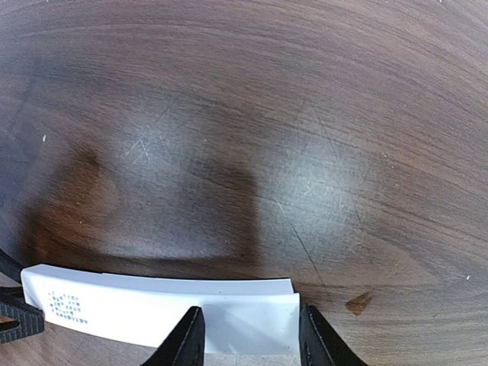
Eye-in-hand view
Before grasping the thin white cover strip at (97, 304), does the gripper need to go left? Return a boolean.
True
